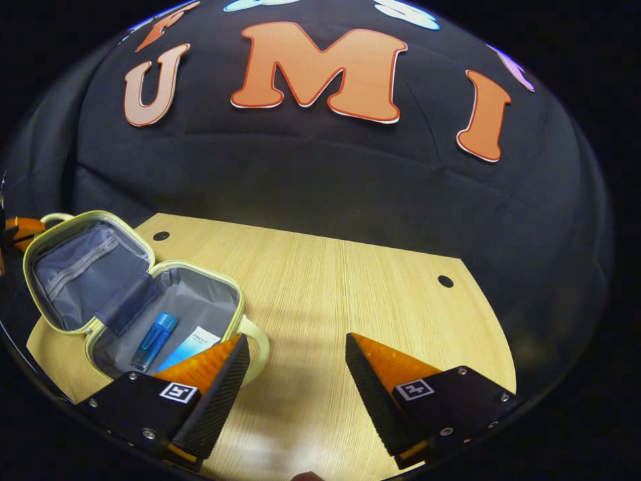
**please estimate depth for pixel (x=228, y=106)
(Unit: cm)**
36.1 centimeters

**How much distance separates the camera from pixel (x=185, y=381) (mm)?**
69 millimeters

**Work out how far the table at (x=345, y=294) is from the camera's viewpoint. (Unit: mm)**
442 millimeters

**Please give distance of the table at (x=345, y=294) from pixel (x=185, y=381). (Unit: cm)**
39.5 centimeters

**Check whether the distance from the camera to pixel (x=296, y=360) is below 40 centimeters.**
Yes

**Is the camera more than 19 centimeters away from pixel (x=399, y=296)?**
Yes

